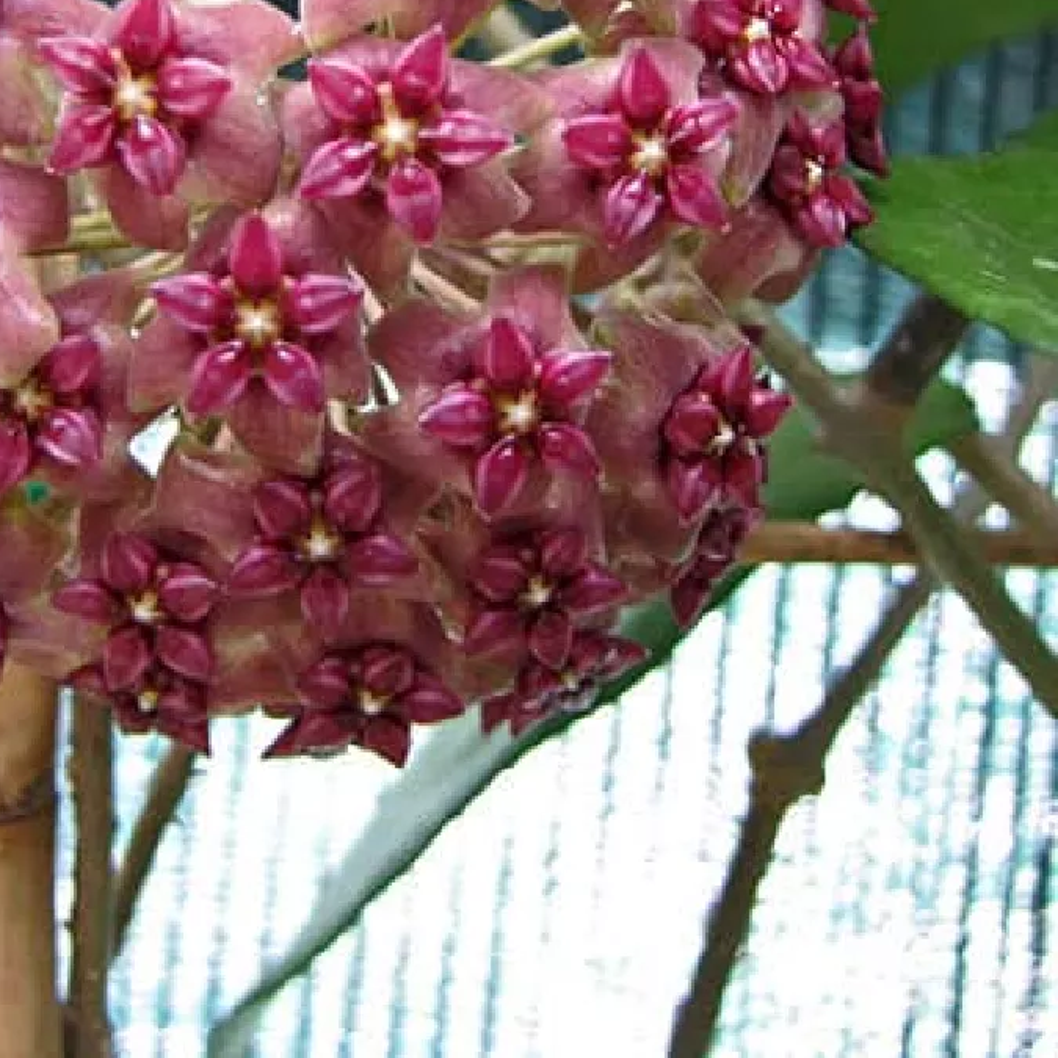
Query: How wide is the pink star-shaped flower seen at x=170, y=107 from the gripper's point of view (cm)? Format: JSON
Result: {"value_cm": 1.7}
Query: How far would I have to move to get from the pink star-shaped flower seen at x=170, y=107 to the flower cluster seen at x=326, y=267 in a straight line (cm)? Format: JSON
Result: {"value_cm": 1.5}
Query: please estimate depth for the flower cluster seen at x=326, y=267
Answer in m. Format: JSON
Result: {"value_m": 0.222}
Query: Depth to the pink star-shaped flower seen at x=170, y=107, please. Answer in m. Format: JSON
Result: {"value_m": 0.222}
